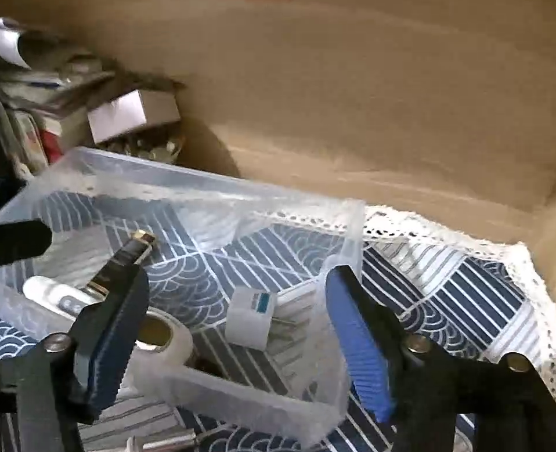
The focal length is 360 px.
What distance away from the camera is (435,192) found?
35.6 cm

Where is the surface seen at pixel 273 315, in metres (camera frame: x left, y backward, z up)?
(0.002, -0.266, -0.068)

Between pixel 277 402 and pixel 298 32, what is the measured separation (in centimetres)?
29.2

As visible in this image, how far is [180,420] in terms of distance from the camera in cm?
19.5

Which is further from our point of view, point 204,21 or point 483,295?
point 204,21

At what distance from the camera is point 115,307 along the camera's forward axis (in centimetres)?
8.5

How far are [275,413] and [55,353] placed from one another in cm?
12.1

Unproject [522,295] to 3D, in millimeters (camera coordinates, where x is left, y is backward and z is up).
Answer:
(-221, -264, -68)

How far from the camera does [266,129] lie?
0.364 m

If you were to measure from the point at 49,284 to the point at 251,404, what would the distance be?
181 millimetres

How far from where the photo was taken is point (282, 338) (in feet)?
0.827

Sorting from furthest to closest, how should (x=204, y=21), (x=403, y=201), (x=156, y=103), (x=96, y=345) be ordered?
1. (x=403, y=201)
2. (x=156, y=103)
3. (x=204, y=21)
4. (x=96, y=345)

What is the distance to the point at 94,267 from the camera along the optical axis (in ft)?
0.904

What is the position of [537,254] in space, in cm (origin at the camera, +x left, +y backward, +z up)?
(-28.3, -31.4, -4.0)

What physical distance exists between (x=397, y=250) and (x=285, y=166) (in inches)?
5.91

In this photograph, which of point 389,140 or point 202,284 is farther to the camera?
point 389,140

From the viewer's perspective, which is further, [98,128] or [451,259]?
[98,128]

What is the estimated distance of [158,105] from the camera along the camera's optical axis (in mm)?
331

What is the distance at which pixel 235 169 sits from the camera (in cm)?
40.4

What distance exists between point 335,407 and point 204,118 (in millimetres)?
321

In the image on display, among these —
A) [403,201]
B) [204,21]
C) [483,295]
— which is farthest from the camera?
[403,201]

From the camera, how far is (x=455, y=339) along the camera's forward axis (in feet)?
0.822

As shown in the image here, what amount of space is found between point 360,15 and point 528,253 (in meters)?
0.289
